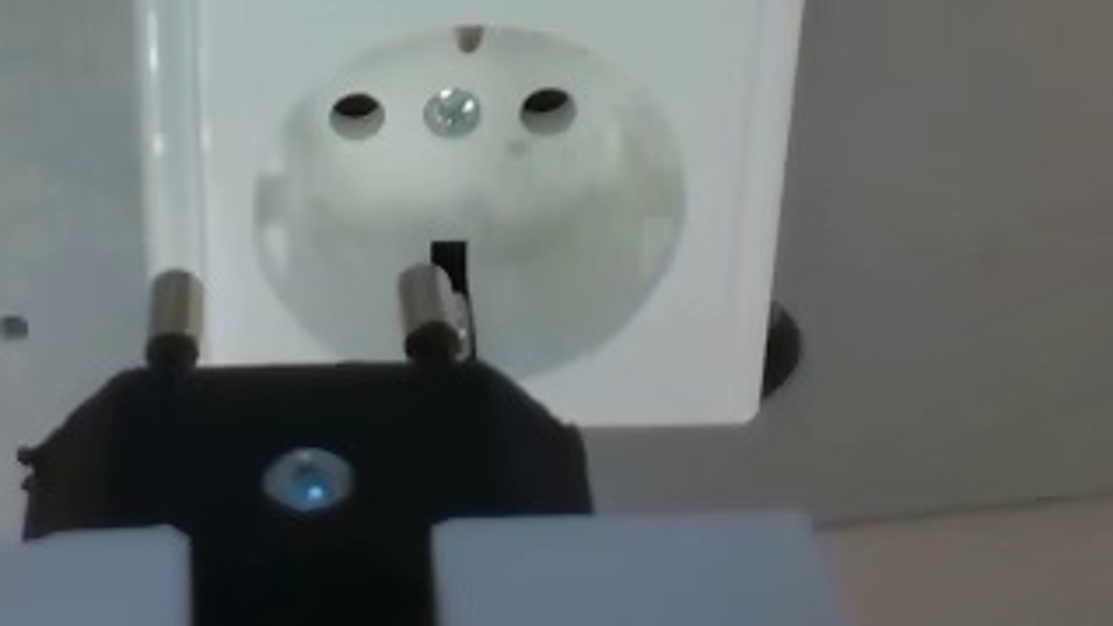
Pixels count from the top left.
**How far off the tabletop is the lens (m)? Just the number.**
0.216

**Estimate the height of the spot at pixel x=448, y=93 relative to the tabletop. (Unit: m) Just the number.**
0.035

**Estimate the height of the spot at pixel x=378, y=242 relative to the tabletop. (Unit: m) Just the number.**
0.038

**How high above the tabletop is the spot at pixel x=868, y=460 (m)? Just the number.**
0.000

